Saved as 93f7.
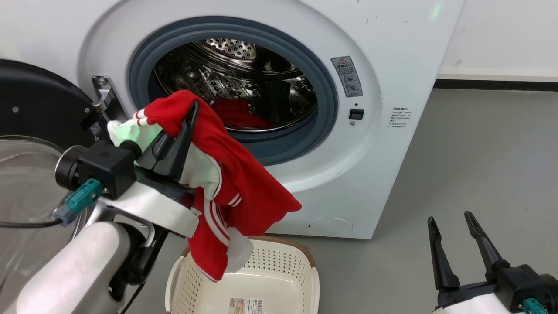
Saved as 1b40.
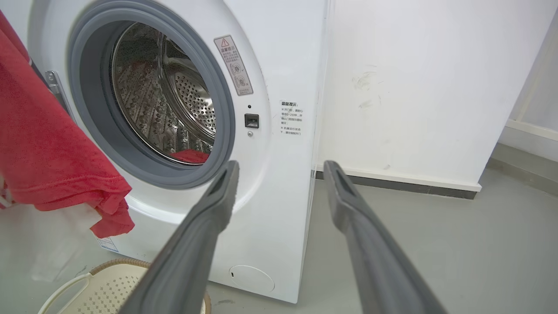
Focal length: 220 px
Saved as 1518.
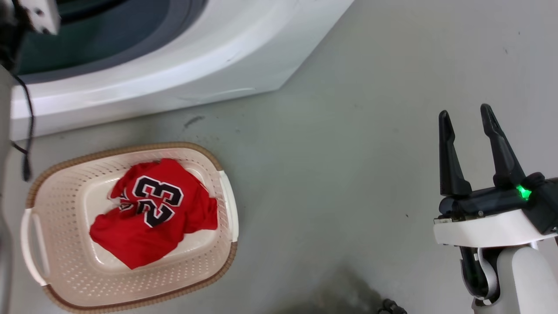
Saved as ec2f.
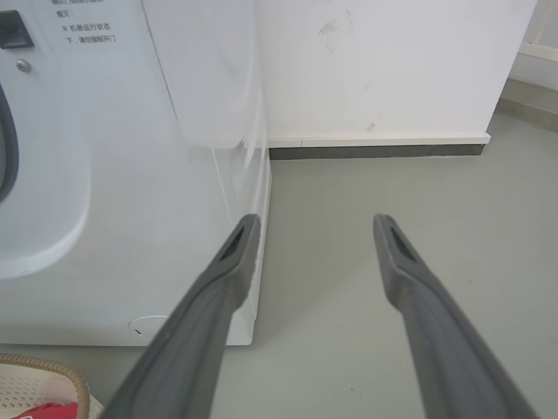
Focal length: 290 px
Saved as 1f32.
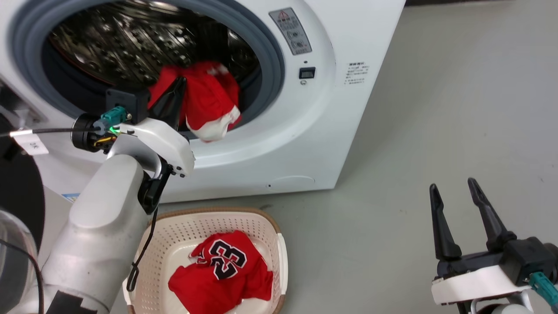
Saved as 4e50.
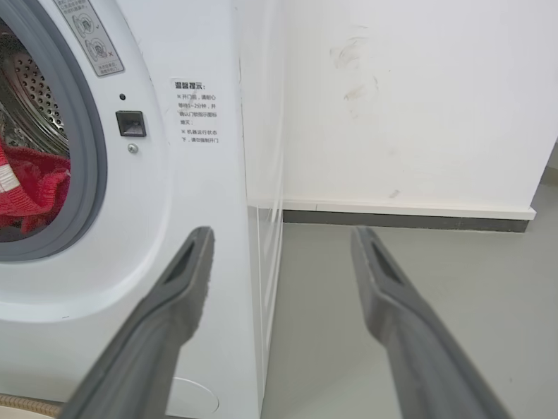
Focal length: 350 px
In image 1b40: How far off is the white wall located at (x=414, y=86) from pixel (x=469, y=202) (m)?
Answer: The distance is about 0.555 metres.
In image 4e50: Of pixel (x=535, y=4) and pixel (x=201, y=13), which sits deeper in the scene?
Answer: It's pixel (x=535, y=4).
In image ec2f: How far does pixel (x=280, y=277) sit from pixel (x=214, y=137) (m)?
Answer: The distance is about 0.387 metres.
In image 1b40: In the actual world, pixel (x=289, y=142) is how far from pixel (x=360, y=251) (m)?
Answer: Best guess: 0.252 metres.
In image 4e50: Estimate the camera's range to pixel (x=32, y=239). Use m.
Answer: That's 0.380 metres.
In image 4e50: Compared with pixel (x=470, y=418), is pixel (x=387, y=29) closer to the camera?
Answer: no
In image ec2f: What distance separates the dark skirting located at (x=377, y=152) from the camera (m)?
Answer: The dark skirting located at (x=377, y=152) sits about 0.876 metres away.
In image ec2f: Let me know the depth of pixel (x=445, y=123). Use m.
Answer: It's roughly 0.793 metres from the lens.
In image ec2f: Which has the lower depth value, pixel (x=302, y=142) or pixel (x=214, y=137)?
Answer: Pretty sure it's pixel (x=214, y=137).
